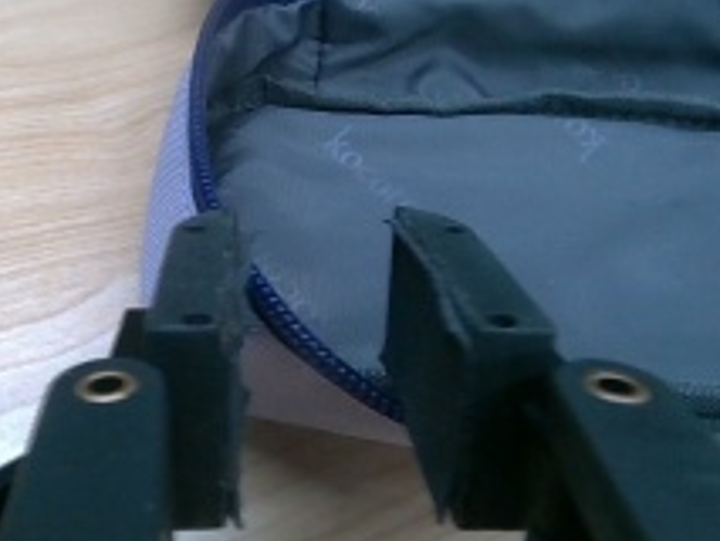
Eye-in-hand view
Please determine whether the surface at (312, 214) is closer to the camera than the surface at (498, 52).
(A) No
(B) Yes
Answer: B
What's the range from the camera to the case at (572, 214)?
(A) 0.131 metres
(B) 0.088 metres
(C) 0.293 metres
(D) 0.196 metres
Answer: D
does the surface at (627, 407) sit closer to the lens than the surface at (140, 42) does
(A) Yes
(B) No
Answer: A
